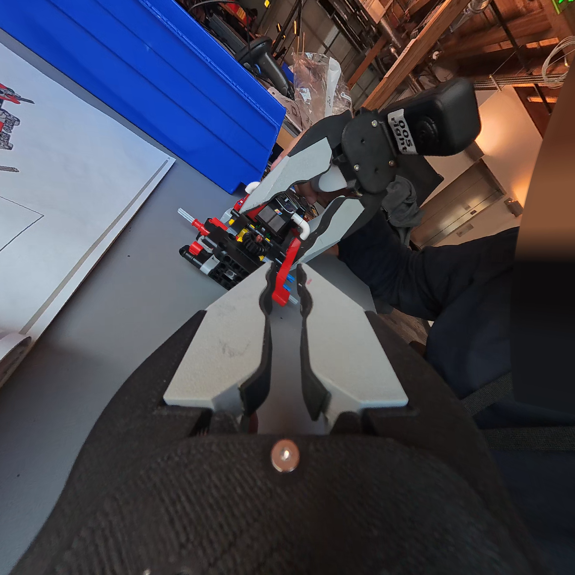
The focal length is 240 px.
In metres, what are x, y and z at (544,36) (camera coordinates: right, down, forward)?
(3.317, -3.240, 3.113)

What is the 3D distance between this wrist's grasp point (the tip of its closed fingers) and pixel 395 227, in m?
1.16

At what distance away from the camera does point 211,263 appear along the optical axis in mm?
179

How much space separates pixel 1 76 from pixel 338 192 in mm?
302

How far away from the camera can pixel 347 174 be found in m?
0.24

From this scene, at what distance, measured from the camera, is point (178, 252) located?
200 mm

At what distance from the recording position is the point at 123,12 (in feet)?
0.69

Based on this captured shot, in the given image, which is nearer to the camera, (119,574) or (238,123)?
(119,574)

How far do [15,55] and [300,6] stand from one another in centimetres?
381.7

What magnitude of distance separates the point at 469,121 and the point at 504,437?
27.7 centimetres

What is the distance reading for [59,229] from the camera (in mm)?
145

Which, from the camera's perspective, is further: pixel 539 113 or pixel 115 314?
pixel 539 113

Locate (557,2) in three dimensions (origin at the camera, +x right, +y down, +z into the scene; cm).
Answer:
(268.6, -282.9, 239.7)

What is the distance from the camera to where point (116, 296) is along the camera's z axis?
0.482ft

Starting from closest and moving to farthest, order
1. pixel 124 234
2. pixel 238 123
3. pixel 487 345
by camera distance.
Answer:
pixel 124 234, pixel 238 123, pixel 487 345

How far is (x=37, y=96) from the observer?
0.656 ft

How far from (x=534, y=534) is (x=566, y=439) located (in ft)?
0.26

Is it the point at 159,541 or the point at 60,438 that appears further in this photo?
the point at 60,438

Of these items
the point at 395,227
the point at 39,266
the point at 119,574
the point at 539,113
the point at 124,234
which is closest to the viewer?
the point at 119,574

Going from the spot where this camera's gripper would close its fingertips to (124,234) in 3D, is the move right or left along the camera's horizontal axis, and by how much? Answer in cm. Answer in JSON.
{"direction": "left", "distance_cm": 12.0}

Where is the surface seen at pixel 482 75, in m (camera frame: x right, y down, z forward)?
(3.458, -3.750, 4.269)

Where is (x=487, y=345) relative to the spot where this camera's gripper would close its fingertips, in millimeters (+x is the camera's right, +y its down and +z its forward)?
(233, 82, 129)

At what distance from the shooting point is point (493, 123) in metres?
4.40

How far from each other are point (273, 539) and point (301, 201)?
307 millimetres

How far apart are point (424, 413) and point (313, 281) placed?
6.7 centimetres

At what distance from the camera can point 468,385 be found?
283 mm

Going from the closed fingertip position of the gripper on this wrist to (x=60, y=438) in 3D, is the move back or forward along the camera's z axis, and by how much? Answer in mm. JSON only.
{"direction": "back", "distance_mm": 54}
